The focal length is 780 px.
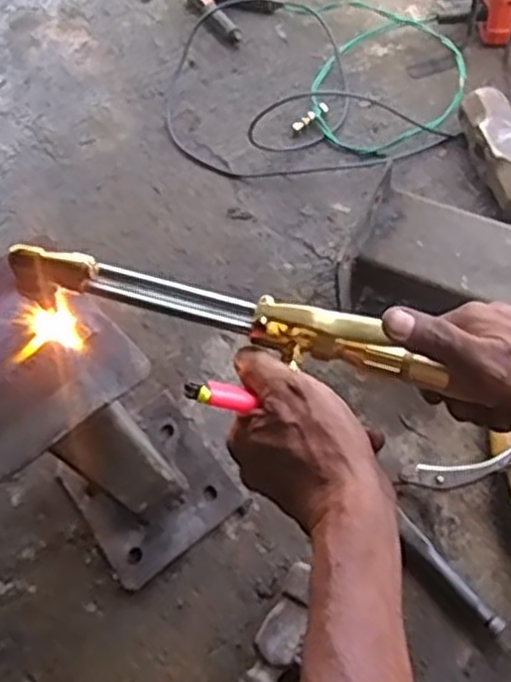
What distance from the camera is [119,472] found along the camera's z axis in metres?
0.656

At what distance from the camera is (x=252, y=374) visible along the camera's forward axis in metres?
0.463

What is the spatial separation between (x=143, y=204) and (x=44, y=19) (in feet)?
1.239

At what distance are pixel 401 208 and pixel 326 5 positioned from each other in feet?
1.307

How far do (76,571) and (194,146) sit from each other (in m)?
0.495

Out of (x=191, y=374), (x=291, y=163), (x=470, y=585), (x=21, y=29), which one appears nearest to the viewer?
(x=470, y=585)

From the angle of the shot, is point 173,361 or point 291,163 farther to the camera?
point 291,163

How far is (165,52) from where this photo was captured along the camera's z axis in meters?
1.037

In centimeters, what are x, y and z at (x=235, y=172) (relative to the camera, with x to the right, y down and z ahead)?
(-2.4, -20.4, 93.2)

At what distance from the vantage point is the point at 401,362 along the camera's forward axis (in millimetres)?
475

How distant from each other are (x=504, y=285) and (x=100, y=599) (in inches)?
17.82

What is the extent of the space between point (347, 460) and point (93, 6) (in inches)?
36.00

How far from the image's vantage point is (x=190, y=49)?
1028mm

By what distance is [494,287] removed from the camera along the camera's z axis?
0.705 m

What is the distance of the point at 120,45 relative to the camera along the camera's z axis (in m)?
1.059

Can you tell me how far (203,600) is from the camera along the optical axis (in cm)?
72.3

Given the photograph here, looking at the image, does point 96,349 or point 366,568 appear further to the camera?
point 96,349

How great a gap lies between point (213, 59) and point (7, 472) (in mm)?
661

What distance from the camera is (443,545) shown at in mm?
702

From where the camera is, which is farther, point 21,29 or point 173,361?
point 21,29

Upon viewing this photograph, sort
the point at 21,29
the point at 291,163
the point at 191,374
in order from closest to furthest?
the point at 191,374 < the point at 291,163 < the point at 21,29

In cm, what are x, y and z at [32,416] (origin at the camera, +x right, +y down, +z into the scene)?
(-15.1, 4.9, 56.8)

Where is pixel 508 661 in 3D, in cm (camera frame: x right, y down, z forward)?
(20.5, 25.5, 65.4)
